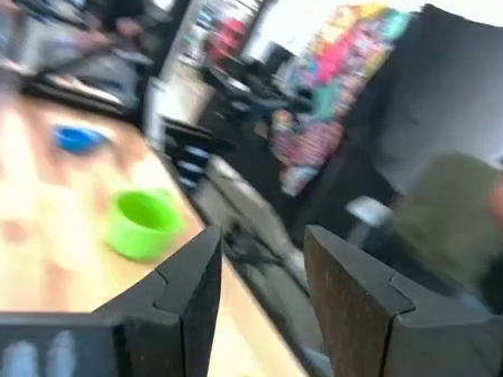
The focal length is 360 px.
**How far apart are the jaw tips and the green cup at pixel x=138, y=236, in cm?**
29.0 cm

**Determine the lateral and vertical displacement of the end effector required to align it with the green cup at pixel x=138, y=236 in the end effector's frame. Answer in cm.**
11.2 cm to the left, 12.7 cm down

